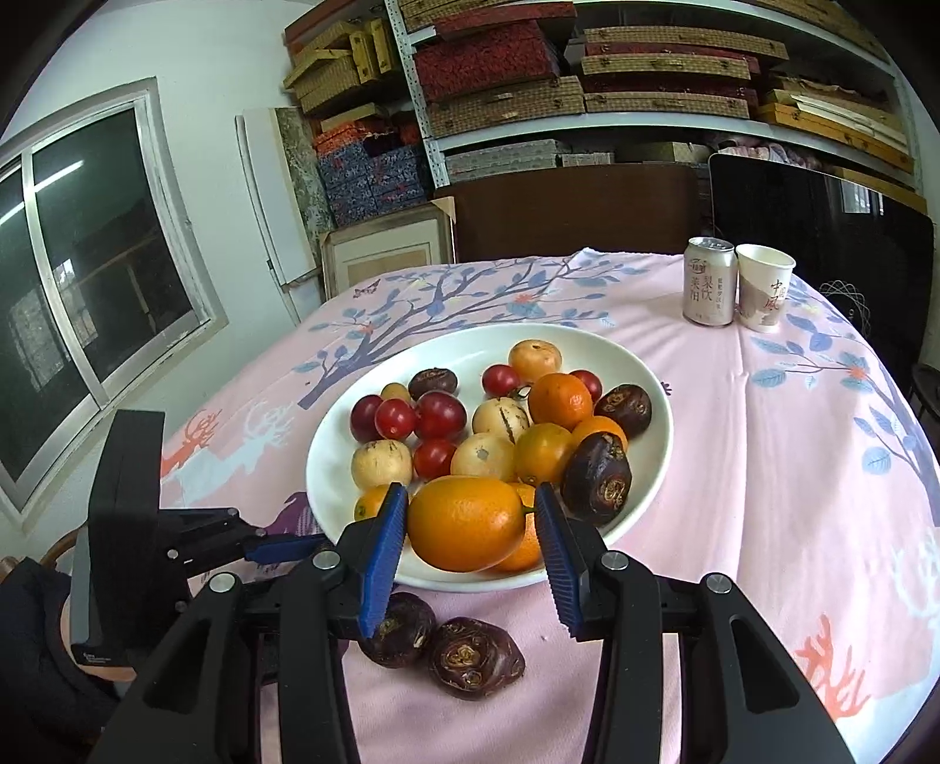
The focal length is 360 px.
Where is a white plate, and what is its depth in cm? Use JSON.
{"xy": [468, 351], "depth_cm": 34.3}
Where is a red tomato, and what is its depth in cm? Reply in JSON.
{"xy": [396, 420], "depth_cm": 23.4}
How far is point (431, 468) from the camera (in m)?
0.224
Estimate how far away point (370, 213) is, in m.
1.377
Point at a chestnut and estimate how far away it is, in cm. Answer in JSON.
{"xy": [474, 659], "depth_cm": 13.1}
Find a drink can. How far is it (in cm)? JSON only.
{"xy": [709, 292], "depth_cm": 31.0}
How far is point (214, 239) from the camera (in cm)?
101.1
